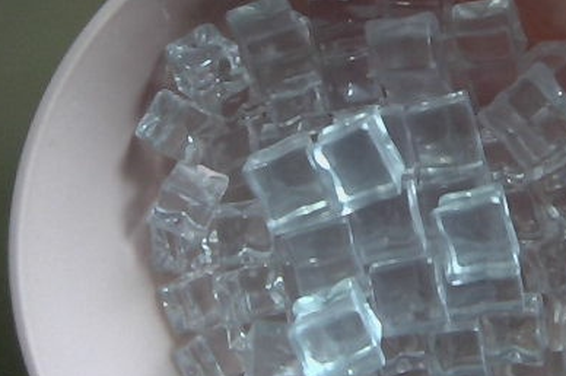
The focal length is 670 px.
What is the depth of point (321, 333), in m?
0.21
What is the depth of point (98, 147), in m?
0.21
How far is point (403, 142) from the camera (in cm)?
21.7
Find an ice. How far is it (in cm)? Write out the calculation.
Position in the image: (334, 328)
Endpoints: (297, 352), (376, 318)
Apparent size = √((376 − 297)² + (352 − 318)²) = 86 px
Actual size ≈ 2.7 cm
Depth = focal length × actual size / apparent size = 670 × 2.7 / 86 = 21.0 cm
